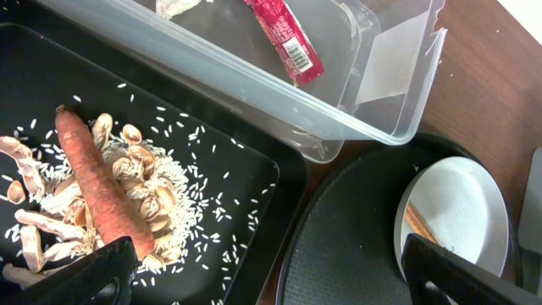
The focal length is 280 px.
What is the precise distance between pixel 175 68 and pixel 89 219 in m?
0.135

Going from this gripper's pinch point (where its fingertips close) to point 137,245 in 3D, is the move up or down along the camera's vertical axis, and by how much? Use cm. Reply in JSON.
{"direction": "down", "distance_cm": 3.1}

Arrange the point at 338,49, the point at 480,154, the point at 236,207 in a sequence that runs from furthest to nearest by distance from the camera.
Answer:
1. the point at 480,154
2. the point at 338,49
3. the point at 236,207

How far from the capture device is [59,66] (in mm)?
210

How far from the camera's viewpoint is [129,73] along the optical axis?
22.1 cm

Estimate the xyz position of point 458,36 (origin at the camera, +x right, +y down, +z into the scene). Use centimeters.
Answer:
(27.0, -17.0, 39.4)

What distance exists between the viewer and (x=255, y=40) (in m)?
0.274

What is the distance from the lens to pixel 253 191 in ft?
0.859

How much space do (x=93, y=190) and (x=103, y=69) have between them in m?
0.099

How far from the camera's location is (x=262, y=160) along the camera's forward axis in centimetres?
26.7

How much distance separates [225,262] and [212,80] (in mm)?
159

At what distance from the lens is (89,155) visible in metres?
0.197

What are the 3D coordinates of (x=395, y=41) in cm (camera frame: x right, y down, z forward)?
(12.1, -10.9, 26.7)

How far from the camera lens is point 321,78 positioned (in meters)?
0.298

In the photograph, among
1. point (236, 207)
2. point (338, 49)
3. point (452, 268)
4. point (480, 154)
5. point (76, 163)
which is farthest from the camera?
point (480, 154)

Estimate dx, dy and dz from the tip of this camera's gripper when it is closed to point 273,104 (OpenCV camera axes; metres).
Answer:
(0.002, -0.073, 0.127)

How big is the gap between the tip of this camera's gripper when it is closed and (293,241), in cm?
18.8

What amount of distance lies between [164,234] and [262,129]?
120mm

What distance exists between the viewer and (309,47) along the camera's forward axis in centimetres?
27.1

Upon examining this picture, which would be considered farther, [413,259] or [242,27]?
[242,27]

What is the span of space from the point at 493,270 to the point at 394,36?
33.5 cm

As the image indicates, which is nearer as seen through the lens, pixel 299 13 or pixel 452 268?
pixel 452 268

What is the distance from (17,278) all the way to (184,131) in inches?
5.99

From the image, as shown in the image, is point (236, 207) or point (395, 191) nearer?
point (236, 207)

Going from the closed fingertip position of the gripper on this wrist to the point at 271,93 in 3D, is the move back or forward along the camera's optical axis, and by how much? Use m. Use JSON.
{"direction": "forward", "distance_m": 0.094}

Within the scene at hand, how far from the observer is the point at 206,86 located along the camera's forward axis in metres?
0.245

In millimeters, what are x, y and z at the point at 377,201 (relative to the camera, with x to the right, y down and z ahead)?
(121, 55, 316)
